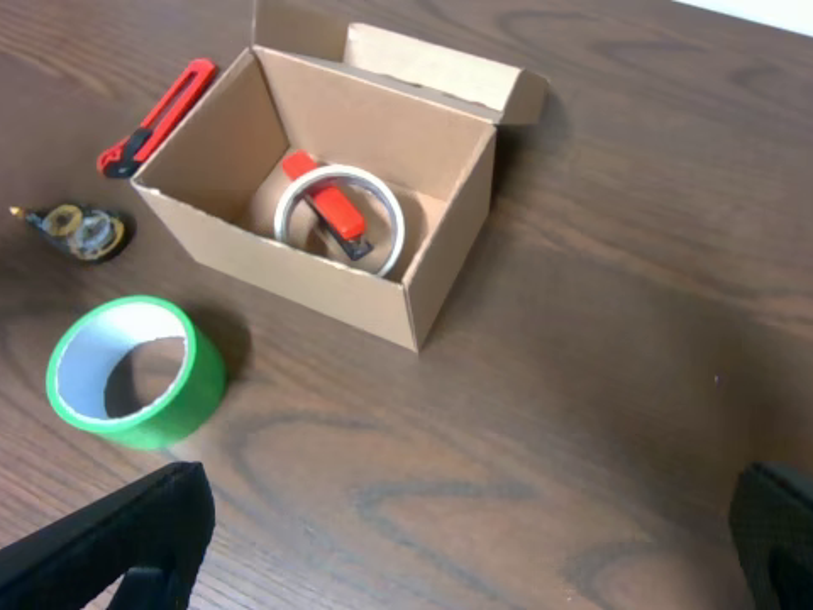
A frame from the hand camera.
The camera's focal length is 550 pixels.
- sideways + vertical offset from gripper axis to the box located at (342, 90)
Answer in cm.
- 9.2 centimeters left; 4.6 centimeters up
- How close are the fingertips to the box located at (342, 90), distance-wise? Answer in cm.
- Approx. 36.3 centimeters
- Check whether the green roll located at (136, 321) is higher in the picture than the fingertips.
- Yes
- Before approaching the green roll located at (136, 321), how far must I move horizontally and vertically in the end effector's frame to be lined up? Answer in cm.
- 22.7 centimeters left; 9.4 centimeters down
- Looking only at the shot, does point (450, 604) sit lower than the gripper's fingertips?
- Yes
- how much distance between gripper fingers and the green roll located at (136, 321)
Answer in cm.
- Approx. 35.7 centimeters
